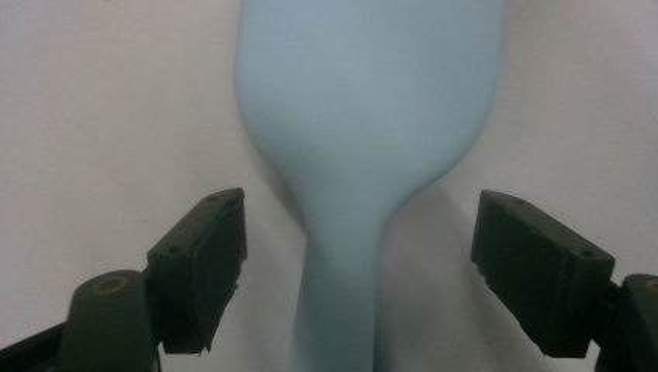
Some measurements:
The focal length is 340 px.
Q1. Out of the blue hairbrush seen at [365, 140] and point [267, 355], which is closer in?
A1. blue hairbrush seen at [365, 140]

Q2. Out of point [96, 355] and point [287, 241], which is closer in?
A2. point [96, 355]

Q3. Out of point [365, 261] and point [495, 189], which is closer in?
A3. point [365, 261]

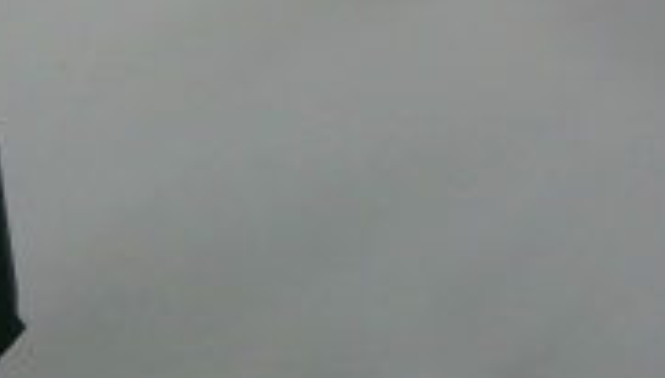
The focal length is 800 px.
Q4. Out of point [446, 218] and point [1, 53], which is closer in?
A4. point [446, 218]

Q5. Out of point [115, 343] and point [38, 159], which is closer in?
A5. point [115, 343]

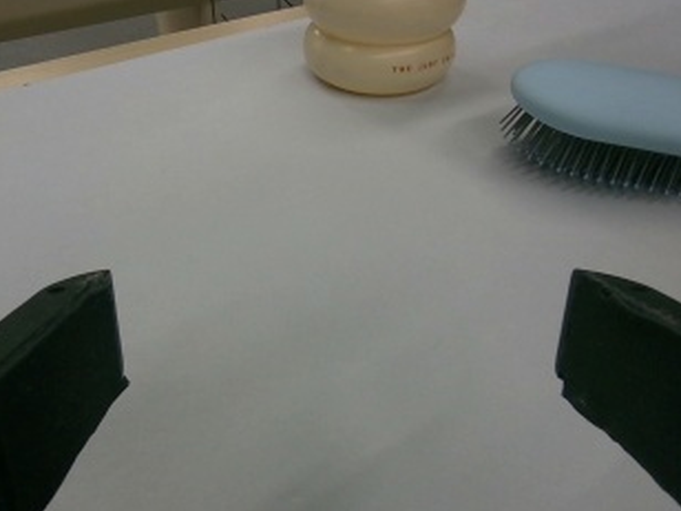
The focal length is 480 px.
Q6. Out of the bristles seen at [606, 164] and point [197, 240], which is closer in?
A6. point [197, 240]

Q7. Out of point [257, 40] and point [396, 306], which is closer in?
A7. point [396, 306]

